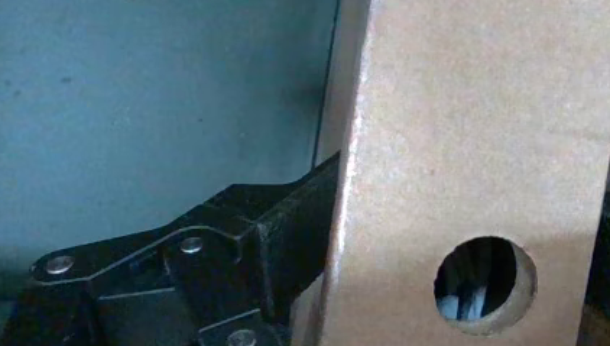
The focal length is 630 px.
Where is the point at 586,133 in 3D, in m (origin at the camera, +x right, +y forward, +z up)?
(0.053, 0.112, 0.007)

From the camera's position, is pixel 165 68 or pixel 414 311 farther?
pixel 165 68

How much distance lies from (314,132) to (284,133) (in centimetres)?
1.4

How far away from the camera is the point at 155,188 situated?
1.016ft

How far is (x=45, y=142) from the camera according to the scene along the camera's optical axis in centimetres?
30.1

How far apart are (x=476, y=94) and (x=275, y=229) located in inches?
1.75

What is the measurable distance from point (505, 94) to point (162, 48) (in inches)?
8.25

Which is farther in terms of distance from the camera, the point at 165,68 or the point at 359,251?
the point at 165,68

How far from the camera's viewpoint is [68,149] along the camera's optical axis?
0.992 feet

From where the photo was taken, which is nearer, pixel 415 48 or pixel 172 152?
pixel 415 48

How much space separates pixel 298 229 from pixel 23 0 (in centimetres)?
21.4

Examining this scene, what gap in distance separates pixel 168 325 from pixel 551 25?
0.276ft

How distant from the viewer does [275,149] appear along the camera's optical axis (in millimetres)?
308

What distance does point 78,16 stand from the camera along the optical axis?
0.286m

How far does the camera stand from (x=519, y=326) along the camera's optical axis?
12.0 cm

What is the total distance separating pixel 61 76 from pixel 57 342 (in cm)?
22.4

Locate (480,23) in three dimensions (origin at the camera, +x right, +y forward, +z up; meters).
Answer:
(0.032, 0.110, 0.027)

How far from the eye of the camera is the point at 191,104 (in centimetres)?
30.0

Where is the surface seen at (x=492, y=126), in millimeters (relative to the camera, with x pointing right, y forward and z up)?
(35, 113, 9)

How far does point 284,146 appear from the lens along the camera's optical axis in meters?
0.308

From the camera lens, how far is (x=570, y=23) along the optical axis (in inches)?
4.27
